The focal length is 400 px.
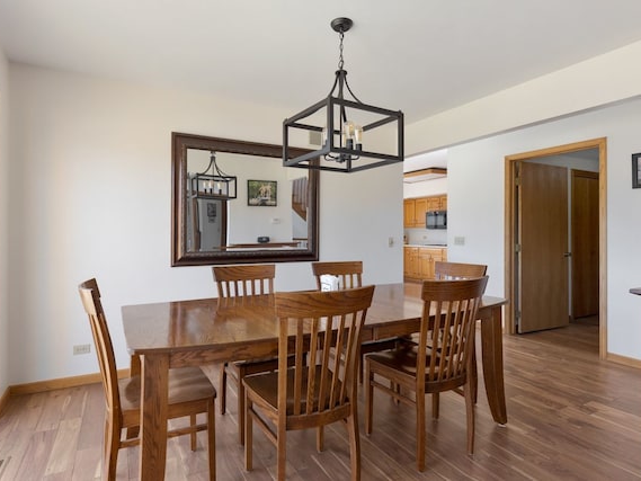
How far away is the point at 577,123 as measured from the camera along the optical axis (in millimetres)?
4065

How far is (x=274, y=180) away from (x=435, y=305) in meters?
2.10

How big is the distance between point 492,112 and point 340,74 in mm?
1887

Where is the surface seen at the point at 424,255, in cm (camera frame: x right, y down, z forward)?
(217, 31, 843)

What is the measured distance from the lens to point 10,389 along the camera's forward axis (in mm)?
2782

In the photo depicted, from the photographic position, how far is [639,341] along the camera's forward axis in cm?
359

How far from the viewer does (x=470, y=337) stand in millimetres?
2137

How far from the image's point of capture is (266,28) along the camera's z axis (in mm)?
2362

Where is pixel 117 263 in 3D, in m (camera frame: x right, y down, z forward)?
(-1.63, 0.18, 3.15)

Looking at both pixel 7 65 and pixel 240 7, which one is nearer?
pixel 240 7

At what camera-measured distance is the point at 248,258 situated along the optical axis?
145 inches

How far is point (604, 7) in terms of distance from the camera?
7.15 feet

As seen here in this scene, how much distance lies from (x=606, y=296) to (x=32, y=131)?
16.6 feet

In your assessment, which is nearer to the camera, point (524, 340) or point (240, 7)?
point (240, 7)

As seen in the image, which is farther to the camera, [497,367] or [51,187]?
[51,187]

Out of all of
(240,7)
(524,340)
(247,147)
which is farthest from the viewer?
(524,340)

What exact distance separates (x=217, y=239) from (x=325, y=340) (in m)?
2.18

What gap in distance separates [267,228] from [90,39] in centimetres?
200

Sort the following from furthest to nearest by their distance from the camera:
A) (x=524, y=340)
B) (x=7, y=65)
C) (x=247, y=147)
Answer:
(x=524, y=340) > (x=247, y=147) > (x=7, y=65)

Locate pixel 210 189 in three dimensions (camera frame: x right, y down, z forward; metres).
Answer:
(-0.99, -0.45, 3.52)

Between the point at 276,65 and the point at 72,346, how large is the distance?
261 cm

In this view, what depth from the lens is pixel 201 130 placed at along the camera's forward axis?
3.46 metres

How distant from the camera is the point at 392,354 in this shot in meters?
2.38
